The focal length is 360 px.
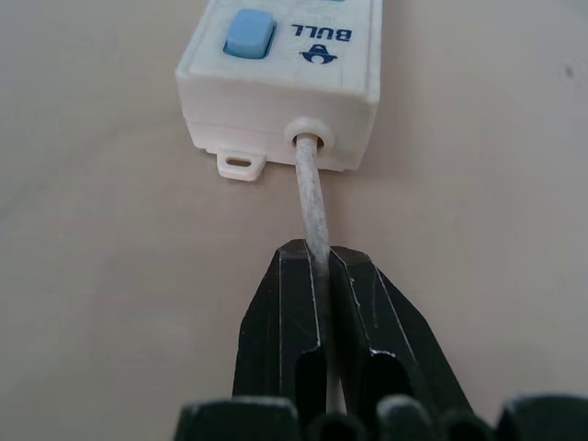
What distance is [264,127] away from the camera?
0.372 ft

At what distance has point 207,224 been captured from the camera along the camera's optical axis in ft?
0.41

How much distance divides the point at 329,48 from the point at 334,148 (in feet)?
0.10

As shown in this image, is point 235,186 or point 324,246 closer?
point 324,246

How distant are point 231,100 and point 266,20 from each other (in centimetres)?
2.8

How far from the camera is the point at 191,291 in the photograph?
0.11m

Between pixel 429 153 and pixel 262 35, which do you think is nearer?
pixel 262 35

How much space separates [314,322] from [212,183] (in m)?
0.08

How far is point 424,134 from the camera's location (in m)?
0.15

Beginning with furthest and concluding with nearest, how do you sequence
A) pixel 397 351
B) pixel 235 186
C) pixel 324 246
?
1. pixel 235 186
2. pixel 324 246
3. pixel 397 351

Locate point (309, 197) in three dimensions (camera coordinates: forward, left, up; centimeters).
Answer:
(10.2, -0.6, 0.7)

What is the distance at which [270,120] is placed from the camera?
11.1 centimetres

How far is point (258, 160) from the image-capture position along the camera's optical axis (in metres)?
0.12

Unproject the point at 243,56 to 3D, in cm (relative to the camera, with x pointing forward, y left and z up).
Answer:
(10.7, 1.4, 4.9)

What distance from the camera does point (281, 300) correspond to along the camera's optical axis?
67mm

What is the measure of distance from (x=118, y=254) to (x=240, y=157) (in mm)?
51

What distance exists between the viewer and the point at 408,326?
64 mm
